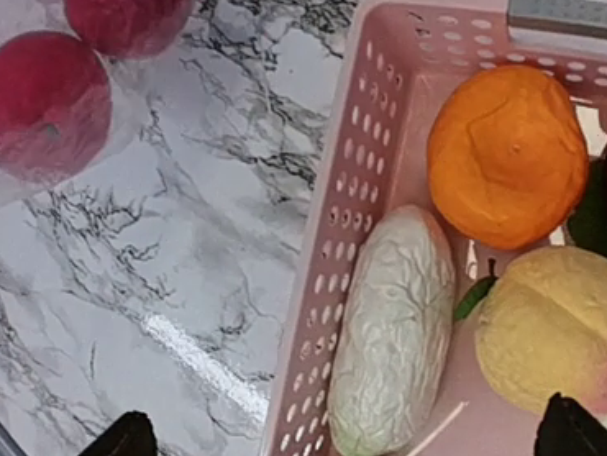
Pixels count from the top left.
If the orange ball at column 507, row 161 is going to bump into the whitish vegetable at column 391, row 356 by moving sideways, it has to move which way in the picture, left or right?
left

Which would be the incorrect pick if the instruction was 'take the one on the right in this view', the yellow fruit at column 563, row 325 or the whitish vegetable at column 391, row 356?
the whitish vegetable

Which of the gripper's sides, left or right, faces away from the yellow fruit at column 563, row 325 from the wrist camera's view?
left

